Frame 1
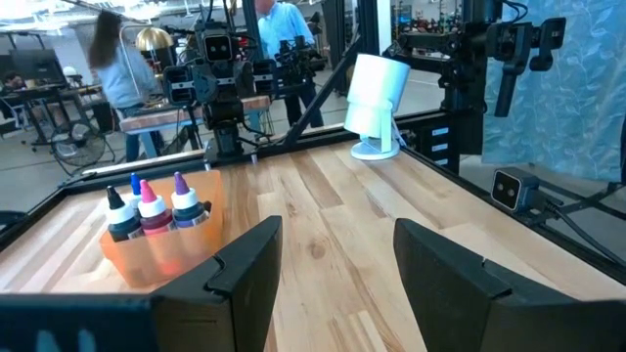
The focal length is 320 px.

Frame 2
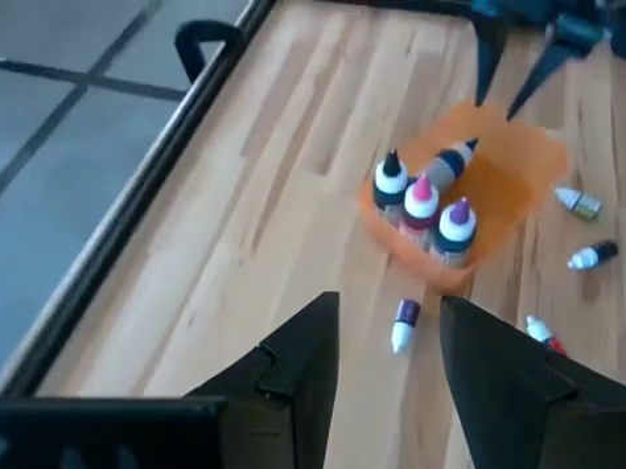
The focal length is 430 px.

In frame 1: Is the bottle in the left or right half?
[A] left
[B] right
A
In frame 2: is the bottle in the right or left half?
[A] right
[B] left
A
